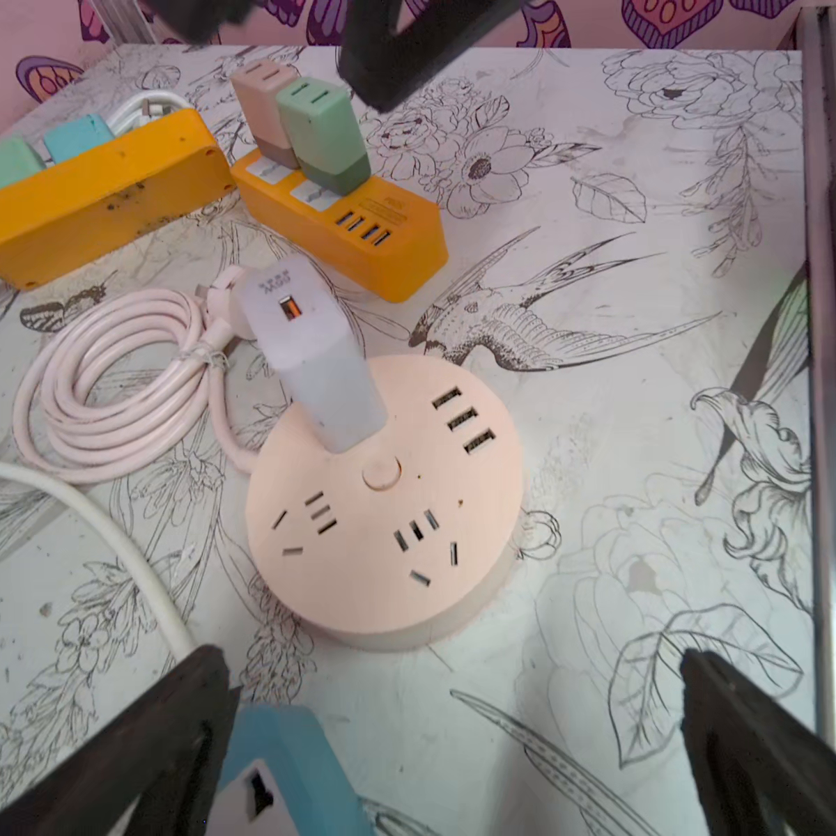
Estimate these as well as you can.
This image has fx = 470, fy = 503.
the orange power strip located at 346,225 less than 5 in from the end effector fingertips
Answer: no
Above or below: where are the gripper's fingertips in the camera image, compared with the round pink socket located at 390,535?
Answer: below
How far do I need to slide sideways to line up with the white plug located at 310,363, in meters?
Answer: 0.05 m left
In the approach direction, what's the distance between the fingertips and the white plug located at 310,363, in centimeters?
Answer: 7 cm
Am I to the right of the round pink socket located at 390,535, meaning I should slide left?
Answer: yes
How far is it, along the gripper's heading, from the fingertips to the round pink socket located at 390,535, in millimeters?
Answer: 66 mm
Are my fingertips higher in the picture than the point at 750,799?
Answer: yes
